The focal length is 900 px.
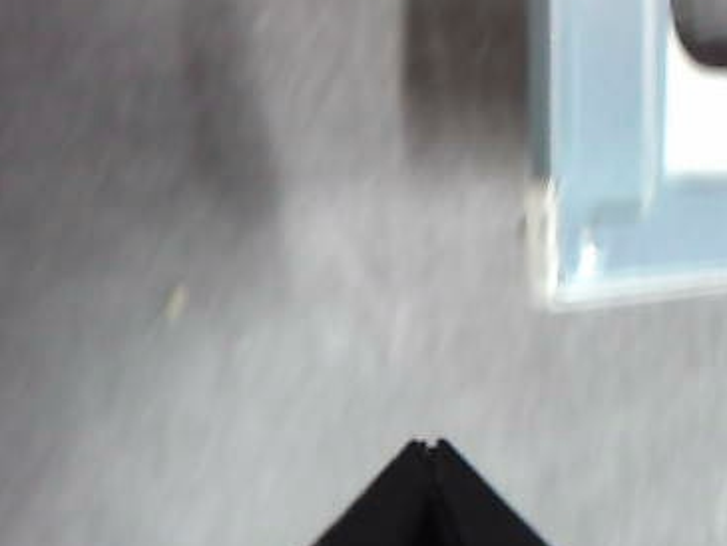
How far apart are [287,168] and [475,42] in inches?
2.10

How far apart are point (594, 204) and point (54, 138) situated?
91 millimetres

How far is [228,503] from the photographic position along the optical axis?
176 mm

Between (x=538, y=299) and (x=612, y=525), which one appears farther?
(x=612, y=525)

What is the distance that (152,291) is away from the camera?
6.49 inches

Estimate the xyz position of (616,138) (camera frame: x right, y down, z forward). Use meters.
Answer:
(0.044, -0.023, 0.154)

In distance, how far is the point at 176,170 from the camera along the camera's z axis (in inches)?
6.50

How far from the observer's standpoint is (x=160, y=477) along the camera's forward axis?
0.169 m

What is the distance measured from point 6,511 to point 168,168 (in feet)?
0.210

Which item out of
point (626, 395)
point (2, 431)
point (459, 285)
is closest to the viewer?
point (2, 431)

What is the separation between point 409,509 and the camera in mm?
106

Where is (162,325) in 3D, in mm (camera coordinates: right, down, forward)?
(-36, 10, 166)

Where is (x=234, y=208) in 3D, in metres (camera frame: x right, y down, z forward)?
(-0.024, -0.012, 0.171)

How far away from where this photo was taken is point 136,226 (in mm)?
162

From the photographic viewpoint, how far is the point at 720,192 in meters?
0.170

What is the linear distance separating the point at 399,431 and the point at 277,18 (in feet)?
0.291

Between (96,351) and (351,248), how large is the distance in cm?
5.4

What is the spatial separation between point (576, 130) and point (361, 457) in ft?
0.276

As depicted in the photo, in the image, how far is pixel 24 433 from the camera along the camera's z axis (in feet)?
0.511

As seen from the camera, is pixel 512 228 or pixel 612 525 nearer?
pixel 512 228

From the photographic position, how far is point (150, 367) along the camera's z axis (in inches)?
6.53

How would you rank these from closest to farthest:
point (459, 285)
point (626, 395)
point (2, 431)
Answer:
point (2, 431), point (459, 285), point (626, 395)

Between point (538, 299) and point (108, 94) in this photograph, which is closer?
point (108, 94)
